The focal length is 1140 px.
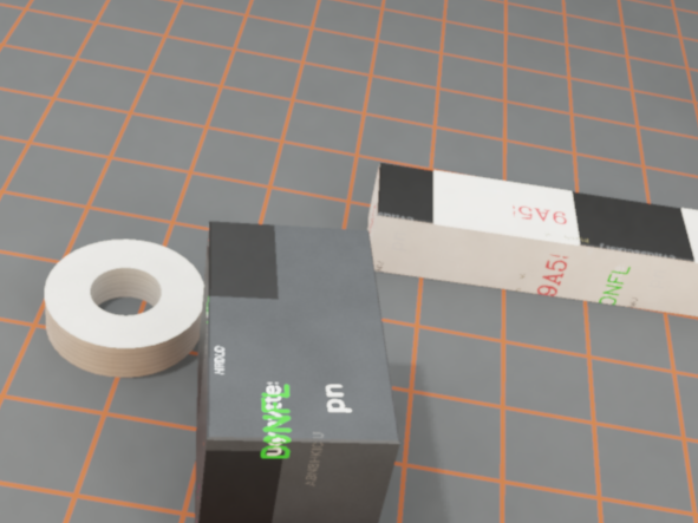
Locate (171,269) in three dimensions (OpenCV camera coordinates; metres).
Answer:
(-0.083, 0.004, 0.539)

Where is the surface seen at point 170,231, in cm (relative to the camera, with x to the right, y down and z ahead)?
(-9.1, -1.5, 58.7)

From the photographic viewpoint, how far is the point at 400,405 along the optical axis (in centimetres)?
52.1

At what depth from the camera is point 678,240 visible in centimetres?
58.2

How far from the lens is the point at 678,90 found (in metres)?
0.770

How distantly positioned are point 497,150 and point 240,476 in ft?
1.115

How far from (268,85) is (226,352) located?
12.36 inches

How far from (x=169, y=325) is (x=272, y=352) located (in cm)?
10.4

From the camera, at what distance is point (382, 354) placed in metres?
0.429

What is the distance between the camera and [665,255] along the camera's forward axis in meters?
0.571

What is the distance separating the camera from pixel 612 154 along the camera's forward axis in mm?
700

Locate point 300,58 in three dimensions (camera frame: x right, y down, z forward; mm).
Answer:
(-31, -129, 727)

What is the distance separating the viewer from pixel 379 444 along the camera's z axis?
1.306ft

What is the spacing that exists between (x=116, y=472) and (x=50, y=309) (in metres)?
0.083

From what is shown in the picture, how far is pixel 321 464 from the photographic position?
0.403m

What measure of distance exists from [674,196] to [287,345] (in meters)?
0.340

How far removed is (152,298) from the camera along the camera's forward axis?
0.543 meters
